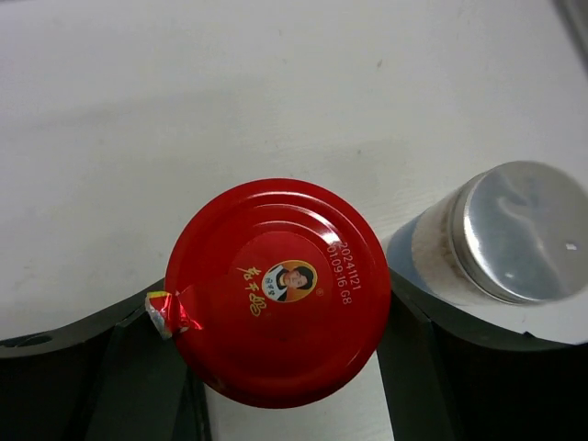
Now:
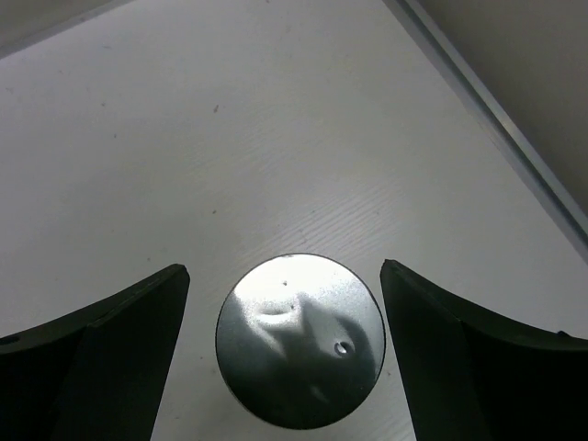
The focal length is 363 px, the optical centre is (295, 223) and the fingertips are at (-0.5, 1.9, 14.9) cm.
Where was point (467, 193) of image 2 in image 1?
out of view
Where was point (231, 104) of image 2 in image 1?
[392, 65]
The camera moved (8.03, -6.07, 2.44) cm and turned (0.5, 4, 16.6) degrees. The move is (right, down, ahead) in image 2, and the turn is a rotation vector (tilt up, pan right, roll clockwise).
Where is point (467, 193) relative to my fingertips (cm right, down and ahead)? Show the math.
Match in image 1: out of view, so can't triangulate
Depth ≈ 29.6 cm
Right of the camera = (x - centre x) · depth / focal length = (467 - 295) · 29.6 / 363 = 14.0 cm
Down from the camera = (y - centre y) · depth / focal length = (193 - 223) · 29.6 / 363 = -2.4 cm
Offset = (right, down, depth) - fingertips = (14.0, -2.4, 29.6) - (-0.5, 1.9, 14.9) = (14.5, -4.3, 14.7) cm
Is that point where the fingertips would close? no
